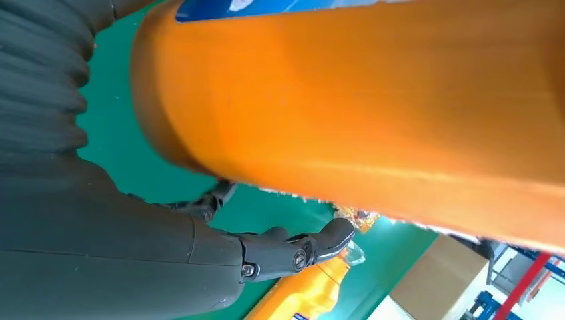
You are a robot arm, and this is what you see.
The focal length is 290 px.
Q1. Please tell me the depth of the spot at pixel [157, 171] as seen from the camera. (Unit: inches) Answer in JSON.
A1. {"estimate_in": 9.6}

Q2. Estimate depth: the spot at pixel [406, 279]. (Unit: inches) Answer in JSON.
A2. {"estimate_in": 27.7}

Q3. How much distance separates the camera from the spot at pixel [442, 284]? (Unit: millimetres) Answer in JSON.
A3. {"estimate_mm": 665}

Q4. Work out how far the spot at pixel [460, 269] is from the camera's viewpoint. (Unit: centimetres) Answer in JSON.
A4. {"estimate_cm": 66.2}

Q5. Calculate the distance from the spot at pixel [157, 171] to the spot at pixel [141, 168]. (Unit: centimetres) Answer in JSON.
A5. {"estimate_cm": 1.3}

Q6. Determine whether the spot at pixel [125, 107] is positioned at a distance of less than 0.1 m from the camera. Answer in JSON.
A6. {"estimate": false}

